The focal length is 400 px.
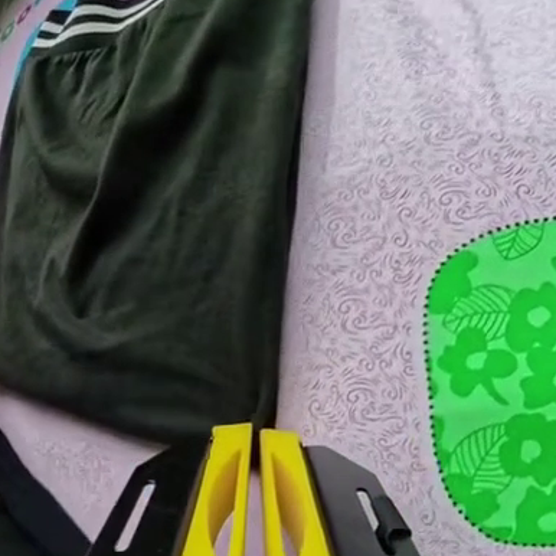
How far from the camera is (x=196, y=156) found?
24.8cm

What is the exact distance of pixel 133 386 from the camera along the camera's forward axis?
23.7 centimetres

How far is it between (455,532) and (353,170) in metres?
0.182

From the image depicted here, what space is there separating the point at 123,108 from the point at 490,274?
24.3 cm

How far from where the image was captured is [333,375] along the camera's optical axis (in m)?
0.190

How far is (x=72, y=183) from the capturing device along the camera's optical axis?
30.2cm

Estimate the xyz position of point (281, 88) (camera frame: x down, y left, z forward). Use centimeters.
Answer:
(-11.2, -0.3, 23.5)

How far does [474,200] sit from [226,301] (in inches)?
5.26

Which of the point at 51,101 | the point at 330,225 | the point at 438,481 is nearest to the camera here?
the point at 438,481

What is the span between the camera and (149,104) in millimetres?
258

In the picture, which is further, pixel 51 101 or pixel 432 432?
pixel 51 101

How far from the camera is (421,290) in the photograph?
0.182 meters

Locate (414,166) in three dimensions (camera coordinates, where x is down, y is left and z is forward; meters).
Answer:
(-0.058, -0.066, 0.198)

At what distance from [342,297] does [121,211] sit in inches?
6.31

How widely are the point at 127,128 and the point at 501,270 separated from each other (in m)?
0.232

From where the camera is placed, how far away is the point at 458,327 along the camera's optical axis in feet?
0.558

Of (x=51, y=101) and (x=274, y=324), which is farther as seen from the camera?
(x=51, y=101)

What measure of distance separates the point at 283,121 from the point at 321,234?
0.234 feet

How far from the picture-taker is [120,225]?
0.878 feet

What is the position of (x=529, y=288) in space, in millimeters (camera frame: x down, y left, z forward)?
(-3, -108, 160)

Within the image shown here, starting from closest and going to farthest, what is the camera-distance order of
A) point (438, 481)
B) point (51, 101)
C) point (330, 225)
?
point (438, 481) < point (330, 225) < point (51, 101)

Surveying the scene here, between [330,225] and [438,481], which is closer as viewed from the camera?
[438,481]

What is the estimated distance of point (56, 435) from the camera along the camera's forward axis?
0.291m
